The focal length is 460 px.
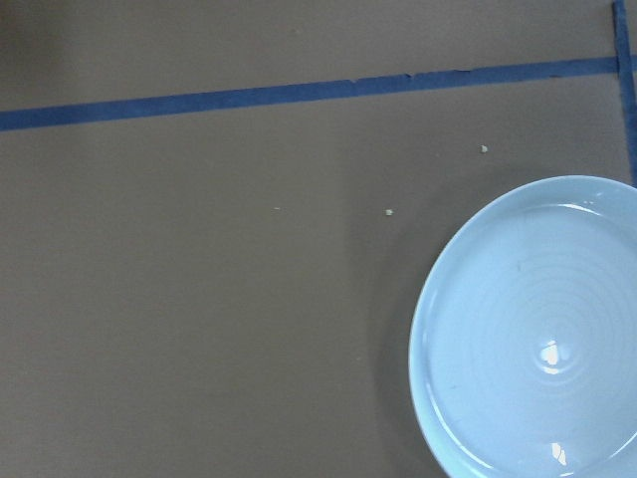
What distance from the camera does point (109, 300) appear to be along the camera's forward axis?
233 mm

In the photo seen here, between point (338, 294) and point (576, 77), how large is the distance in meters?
0.19

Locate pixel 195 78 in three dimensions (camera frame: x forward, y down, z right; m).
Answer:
(0.239, -0.084, -0.064)

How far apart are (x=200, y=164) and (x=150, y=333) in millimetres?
90

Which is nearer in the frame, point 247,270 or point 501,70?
point 247,270

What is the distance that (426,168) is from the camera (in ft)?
0.84

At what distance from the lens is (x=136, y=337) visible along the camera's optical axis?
0.23m

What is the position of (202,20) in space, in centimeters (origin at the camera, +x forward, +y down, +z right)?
(24.0, -11.5, -6.0)

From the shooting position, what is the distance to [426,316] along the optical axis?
0.25m

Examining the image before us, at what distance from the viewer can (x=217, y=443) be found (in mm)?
240

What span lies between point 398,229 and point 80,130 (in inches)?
6.76

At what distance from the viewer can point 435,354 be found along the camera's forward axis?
25.0 cm

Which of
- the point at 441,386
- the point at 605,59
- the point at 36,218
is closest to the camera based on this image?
the point at 36,218

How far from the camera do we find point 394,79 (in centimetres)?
25.4

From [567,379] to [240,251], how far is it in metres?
0.20

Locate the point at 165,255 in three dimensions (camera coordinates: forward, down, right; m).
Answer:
(0.236, 0.007, -0.078)

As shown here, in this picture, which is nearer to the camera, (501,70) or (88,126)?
(88,126)

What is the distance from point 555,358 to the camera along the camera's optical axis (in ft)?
0.85

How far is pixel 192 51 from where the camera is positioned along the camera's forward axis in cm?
23.9

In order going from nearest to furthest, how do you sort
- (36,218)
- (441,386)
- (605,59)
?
(36,218), (441,386), (605,59)

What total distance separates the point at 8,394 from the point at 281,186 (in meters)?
0.17

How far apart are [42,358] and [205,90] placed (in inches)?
6.19
